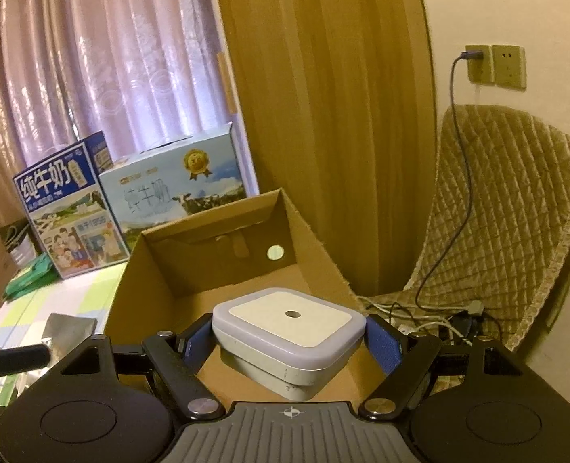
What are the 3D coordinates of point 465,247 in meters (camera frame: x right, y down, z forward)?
(0.415, 0.033, 0.610)

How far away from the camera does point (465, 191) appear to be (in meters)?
0.59

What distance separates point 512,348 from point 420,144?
56.0 cm

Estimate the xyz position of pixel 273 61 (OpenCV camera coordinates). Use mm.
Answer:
(-26, -372, 588)

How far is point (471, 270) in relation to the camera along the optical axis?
1.952ft

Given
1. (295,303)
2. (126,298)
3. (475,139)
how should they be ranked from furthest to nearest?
(475,139) > (126,298) > (295,303)

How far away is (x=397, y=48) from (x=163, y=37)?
111.3 centimetres

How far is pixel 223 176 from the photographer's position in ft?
1.79

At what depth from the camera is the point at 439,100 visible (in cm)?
67.5

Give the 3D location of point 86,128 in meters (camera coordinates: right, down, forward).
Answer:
(-1.012, -0.538, 1.244)

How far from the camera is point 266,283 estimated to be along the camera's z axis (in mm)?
451

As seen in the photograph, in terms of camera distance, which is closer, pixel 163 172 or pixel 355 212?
pixel 163 172

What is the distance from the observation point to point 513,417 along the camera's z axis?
4.1 centimetres

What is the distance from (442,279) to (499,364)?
0.73m

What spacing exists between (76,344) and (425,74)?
0.94 m

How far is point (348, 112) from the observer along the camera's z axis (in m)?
0.67

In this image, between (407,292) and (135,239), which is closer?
(135,239)

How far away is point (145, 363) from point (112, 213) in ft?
1.84

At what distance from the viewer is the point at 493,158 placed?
48.2cm

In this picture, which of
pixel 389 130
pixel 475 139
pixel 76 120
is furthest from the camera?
pixel 76 120

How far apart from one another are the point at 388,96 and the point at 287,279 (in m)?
0.53

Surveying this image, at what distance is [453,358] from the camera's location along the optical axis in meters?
0.08

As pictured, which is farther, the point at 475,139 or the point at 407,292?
the point at 407,292
